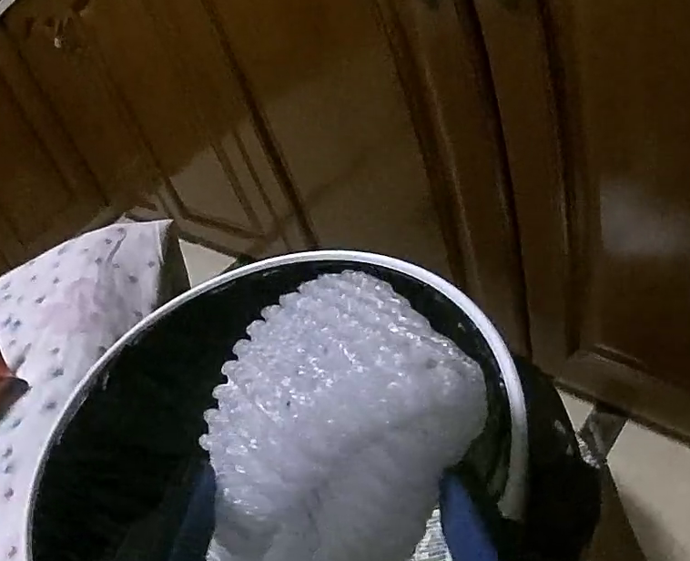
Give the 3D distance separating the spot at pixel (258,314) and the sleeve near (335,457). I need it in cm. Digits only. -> 15.0
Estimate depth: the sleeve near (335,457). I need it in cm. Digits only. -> 12.1
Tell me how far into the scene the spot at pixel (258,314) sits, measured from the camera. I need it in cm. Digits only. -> 26.4
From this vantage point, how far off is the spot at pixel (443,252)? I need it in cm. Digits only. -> 68.2
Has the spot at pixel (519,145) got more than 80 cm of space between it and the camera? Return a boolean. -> false
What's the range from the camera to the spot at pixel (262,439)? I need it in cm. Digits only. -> 12.5
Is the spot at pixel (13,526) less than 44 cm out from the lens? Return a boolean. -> true
